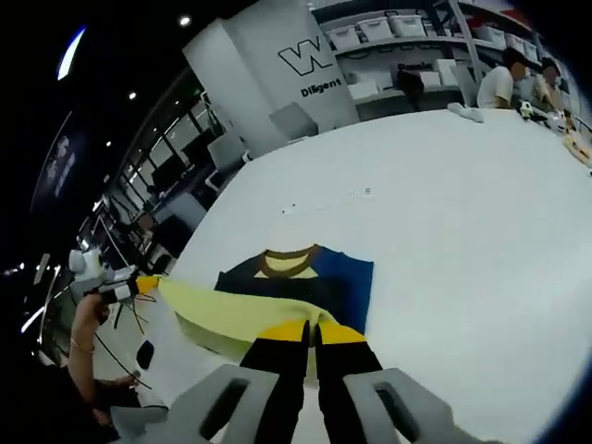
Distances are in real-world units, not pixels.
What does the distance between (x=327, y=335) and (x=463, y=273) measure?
0.847 ft

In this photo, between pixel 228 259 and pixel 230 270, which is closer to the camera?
pixel 230 270

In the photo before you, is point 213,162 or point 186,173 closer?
point 213,162

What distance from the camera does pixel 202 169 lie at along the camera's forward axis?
2082 millimetres

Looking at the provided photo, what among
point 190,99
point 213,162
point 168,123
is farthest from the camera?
point 168,123

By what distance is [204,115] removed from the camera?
2.676 m

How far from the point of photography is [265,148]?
234.7cm

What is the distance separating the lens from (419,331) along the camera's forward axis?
202mm

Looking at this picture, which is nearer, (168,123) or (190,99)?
(190,99)

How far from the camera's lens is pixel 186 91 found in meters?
2.323

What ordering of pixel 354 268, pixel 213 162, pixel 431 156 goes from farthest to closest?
pixel 213 162 > pixel 431 156 > pixel 354 268

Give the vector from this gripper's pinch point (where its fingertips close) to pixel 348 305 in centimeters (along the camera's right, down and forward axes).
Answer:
(5.0, 5.4, 14.4)

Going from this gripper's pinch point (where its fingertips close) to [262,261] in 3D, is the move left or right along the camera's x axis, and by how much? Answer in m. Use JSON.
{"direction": "left", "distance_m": 0.111}

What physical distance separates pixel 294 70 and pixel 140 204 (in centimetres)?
542.3

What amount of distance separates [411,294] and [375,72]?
2230 millimetres

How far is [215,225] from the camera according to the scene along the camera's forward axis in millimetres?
680

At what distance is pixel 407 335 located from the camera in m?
0.207

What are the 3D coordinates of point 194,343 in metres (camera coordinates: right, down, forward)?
(-0.253, 0.251, 0.334)

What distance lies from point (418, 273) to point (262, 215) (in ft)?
1.483

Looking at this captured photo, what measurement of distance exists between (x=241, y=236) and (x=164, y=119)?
4143 millimetres

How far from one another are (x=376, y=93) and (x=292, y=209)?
5.569ft

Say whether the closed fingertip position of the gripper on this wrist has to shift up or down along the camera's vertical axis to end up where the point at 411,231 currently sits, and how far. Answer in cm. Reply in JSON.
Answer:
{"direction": "up", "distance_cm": 5.6}

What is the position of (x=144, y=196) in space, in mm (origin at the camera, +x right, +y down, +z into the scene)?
(-4595, -1008, 4041)

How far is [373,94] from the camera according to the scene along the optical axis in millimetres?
1439

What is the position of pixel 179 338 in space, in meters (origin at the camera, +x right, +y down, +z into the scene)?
(-0.321, 0.267, 0.362)

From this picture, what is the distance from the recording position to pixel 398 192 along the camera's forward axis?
0.394 metres

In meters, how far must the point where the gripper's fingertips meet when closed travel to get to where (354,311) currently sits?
0.157
